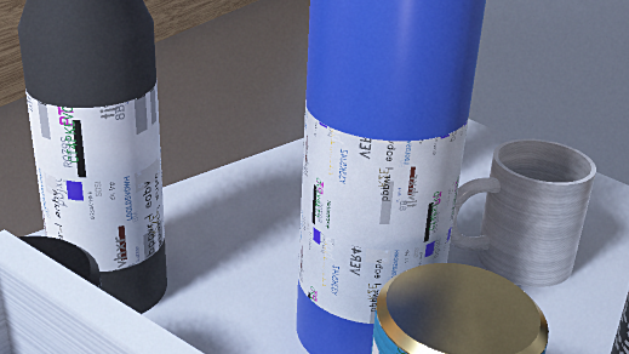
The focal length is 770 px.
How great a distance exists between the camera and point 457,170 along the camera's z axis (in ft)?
1.36

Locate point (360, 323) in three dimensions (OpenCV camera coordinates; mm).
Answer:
(26, 82, 438)

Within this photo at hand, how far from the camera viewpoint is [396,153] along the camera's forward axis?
0.39 metres

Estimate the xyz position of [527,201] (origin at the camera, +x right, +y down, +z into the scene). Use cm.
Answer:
(14.0, 1.6, 51.5)

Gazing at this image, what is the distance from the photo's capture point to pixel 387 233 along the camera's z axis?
0.41 metres

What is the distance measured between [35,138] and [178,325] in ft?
0.49

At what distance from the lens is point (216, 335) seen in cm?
48.1

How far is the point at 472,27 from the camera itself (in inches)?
14.58

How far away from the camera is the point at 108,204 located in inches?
17.50

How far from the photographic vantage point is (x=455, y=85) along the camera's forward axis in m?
0.38

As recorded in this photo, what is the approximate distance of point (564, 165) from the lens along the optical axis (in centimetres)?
55.9
